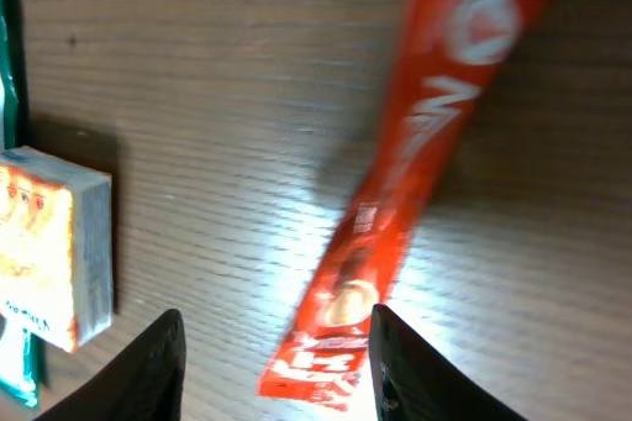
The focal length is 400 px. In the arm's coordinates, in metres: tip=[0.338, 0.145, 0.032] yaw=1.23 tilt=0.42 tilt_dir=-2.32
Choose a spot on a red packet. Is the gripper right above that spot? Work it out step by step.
Red packet: at (473, 11)
Spot straight below the gripper: (320, 269)
Error right in the image ≈ 0.036 m
Error up in the image ≈ 0.077 m
Image right, in the arm's axes = (cos(yaw), sin(yaw)) = (cos(1.23), sin(1.23)) = (0.334, 0.942)
Image up, in the arm's axes = (-sin(yaw), cos(yaw)) = (-0.942, 0.334)
Move = error right × image right + error up × image up = 0.036 × (0.334, 0.942) + 0.077 × (-0.942, 0.334) = (-0.061, 0.060) m
New position = tip + move = (0.338, 0.145) + (-0.061, 0.060) = (0.277, 0.205) m
Distance to move = √((-0.061)² + 0.060²) = 0.086 m
Lined up (within 0.02 m)? 0.086 ≥ 0.02, so no
